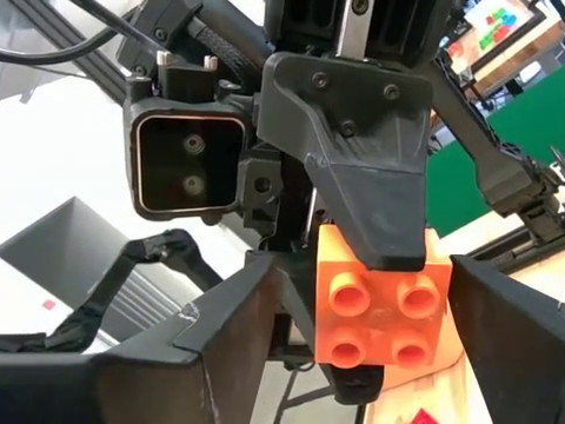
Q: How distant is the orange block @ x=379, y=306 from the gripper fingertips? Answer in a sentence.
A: The orange block @ x=379, y=306 is located 1.7 centimetres from the end effector's fingertips.
